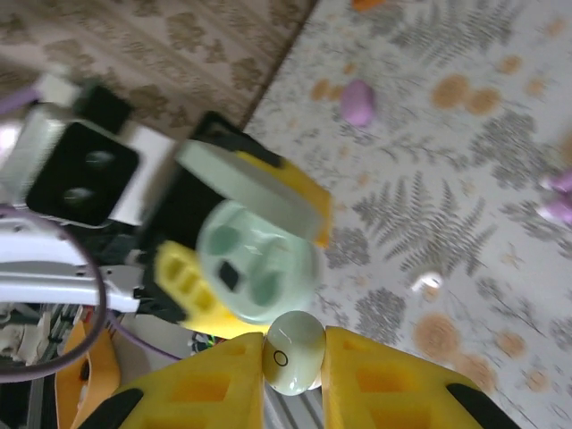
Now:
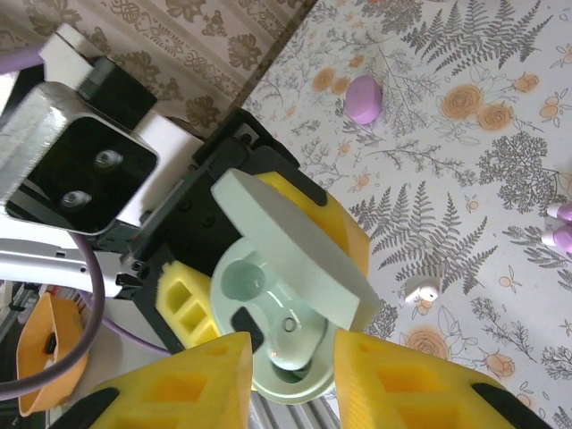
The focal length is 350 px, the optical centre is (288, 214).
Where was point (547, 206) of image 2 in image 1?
[540, 180]
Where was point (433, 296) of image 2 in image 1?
[439, 282]
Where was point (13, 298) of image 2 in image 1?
[51, 330]
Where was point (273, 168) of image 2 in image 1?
[239, 147]
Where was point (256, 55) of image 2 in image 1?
[258, 76]
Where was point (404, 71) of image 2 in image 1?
[393, 70]
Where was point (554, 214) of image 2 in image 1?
[548, 187]
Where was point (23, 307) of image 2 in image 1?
[60, 339]
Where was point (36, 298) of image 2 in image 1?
[71, 329]
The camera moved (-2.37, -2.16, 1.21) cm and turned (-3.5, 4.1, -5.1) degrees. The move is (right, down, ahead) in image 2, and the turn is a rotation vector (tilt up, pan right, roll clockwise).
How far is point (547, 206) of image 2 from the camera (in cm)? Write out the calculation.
Same point in image 1: (540, 180)
Lens distortion: small
With the camera's turn undone = (540, 180) rotated by (3.5, -4.1, 5.1) degrees = (508, 181)
Shift in x = 508 - 547 = -39 px
Pixels from centre = 508 - 288 = 220 px
Depth = (focal length · move right - pixels from centre · move ahead) / shift = (350 · (-2.37) - 220 · 1.21) / (-39) = (-829.5 - 266.2) / (-39) = -1095.7 / (-39) = 28.1 cm
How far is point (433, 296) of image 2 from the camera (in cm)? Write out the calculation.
Same point in image 1: (439, 282)
Lens distortion: small
With the camera's turn undone = (439, 282) rotated by (3.5, -4.1, 5.1) degrees = (403, 270)
Shift in x = 403 - 433 = -30 px
Pixels from centre = 403 - 288 = 115 px
Depth = (focal length · move right - pixels from centre · move ahead) / shift = (350 · (-2.37) - 115 · 1.21) / (-30) = (-829.5 - 139.15) / (-30) = -968.65 / (-30) = 32.3 cm
